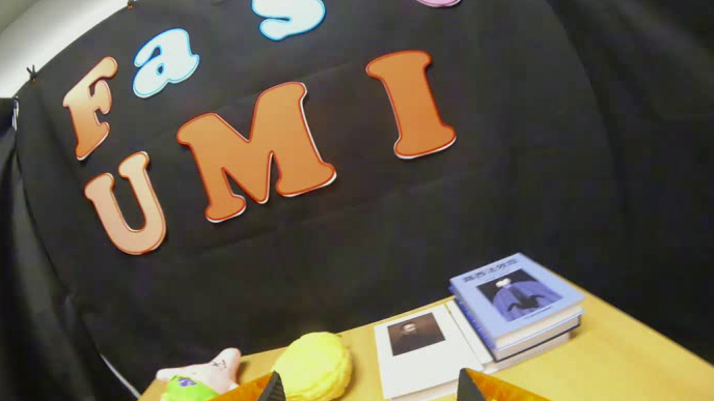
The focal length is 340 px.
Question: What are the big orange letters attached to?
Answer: The black cloth backdrop

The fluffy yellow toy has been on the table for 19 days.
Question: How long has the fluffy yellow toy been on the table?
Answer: 19 days

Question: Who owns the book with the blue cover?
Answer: I can't tell from the photo who owns it.

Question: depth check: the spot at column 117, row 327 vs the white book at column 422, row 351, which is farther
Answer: The spot at column 117, row 327.

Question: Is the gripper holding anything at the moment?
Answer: No, the gripper doesn't appear to be holding anything.

